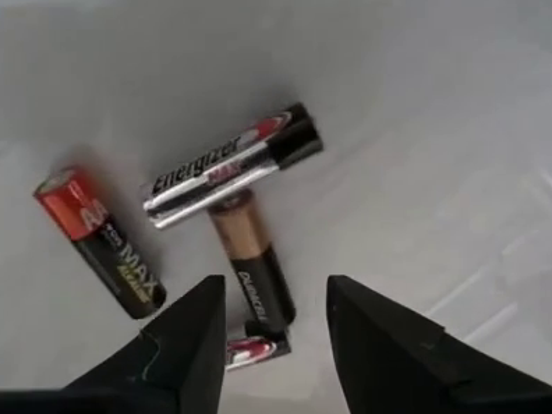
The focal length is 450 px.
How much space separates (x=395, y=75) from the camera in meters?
0.125

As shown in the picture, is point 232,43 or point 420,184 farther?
point 420,184

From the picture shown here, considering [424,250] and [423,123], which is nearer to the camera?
[423,123]

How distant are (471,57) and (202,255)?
95 millimetres

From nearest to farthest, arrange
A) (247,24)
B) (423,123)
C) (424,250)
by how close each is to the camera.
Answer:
1. (247,24)
2. (423,123)
3. (424,250)

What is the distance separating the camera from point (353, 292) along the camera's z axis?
0.094 meters

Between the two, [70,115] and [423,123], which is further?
[423,123]

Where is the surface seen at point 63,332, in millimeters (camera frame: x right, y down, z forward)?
(-73, 43, 147)

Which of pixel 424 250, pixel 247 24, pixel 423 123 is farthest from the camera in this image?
pixel 424 250

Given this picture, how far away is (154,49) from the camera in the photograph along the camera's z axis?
109 mm

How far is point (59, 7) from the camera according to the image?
99mm

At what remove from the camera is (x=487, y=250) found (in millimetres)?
164

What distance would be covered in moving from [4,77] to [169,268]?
7.1 centimetres

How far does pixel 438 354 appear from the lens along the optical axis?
0.224ft

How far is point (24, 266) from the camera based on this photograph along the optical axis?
131mm

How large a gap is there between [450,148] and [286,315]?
0.072 metres

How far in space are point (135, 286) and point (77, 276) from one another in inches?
0.97

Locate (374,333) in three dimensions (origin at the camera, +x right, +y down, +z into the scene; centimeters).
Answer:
(1.7, 2.2, 7.9)

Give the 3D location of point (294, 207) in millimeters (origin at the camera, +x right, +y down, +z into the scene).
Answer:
(5, 0, 140)

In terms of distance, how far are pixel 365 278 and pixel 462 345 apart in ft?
0.291

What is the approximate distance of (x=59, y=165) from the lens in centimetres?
11.8

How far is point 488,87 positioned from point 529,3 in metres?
0.022

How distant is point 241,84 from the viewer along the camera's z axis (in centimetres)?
11.8
